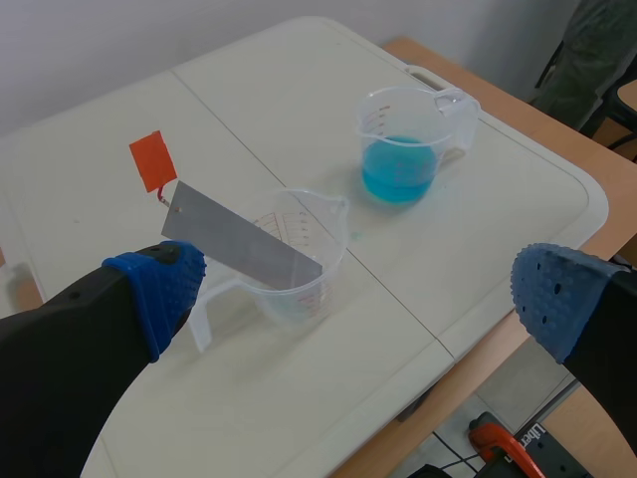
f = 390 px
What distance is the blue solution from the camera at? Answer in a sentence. Its depth is about 0.375 m.
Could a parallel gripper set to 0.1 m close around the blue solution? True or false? true
